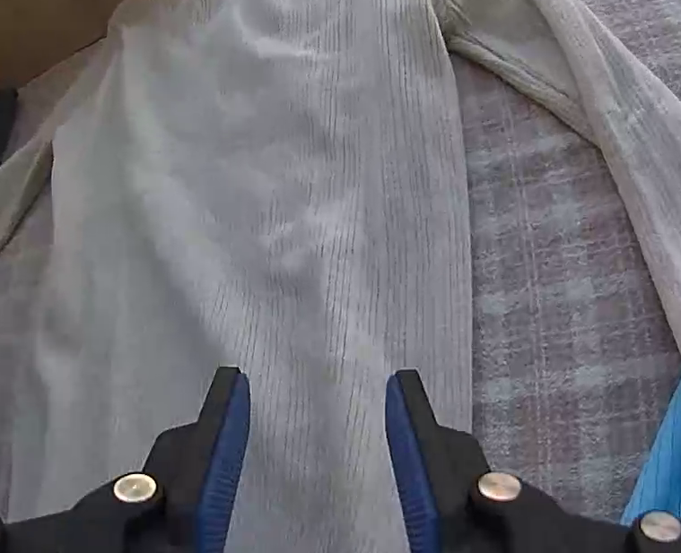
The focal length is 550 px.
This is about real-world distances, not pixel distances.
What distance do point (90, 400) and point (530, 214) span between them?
0.266m

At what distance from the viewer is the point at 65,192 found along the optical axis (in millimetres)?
411

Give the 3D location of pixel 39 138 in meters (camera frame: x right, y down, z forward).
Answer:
(-0.293, -0.131, 0.468)

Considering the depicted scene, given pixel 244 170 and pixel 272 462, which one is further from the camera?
pixel 244 170

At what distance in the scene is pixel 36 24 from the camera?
0.519 m

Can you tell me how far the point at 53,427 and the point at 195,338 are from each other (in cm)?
12.4

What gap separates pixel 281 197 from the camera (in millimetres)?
304

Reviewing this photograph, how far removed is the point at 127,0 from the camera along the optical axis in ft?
1.618

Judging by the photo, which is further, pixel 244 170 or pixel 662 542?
pixel 244 170

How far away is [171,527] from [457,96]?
10.32 inches

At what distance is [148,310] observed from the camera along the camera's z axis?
0.313 metres

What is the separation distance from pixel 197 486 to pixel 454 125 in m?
0.238

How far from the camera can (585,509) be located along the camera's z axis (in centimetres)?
17.9

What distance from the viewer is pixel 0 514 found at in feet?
0.991

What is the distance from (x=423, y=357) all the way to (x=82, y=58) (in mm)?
510

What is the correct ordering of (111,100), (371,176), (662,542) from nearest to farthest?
1. (662,542)
2. (371,176)
3. (111,100)

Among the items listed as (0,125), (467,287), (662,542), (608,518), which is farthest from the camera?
(0,125)

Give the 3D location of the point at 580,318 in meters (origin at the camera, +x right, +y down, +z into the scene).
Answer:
(0.097, 0.018, 0.209)

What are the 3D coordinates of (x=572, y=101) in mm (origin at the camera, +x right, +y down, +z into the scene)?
(116, -85, 247)

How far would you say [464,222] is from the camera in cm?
25.0

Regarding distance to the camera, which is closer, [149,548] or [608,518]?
[149,548]

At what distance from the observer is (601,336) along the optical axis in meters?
0.202

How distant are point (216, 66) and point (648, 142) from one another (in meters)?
0.306
